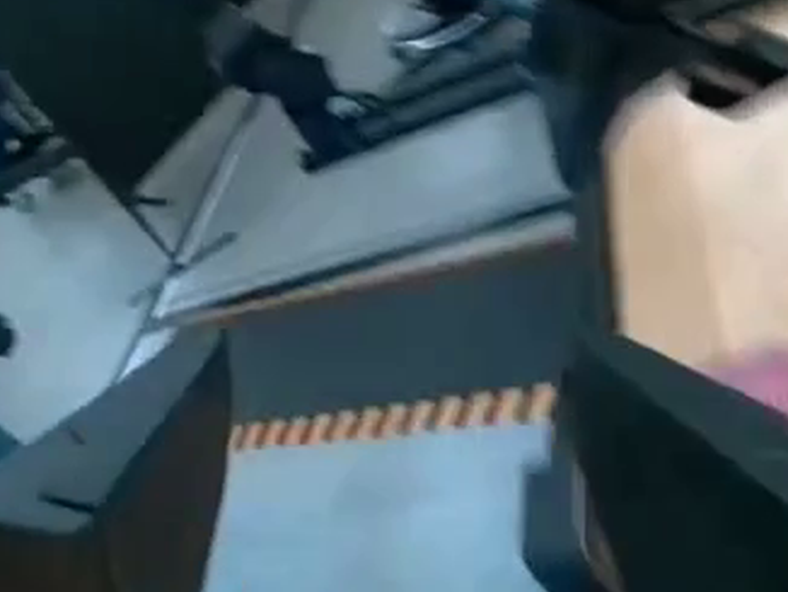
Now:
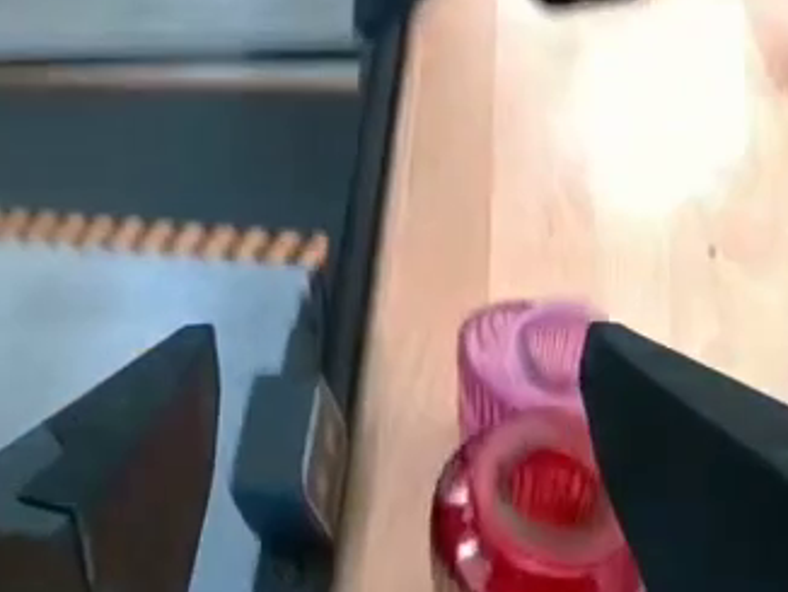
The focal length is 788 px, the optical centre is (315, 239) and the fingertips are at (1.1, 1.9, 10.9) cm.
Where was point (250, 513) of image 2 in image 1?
[553, 588]
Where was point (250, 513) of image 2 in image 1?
[553, 588]
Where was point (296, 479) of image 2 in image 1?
[574, 545]
